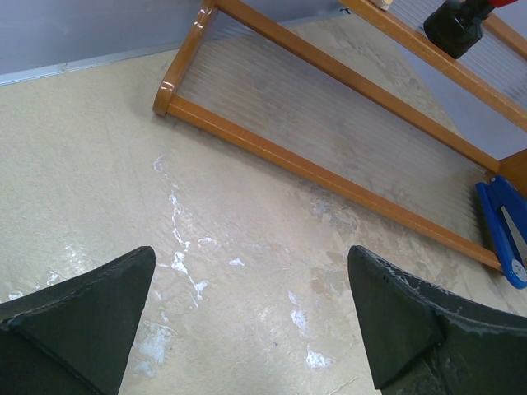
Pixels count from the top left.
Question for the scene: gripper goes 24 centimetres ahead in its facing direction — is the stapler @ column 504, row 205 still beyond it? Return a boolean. false
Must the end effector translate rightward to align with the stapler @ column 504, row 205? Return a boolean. true
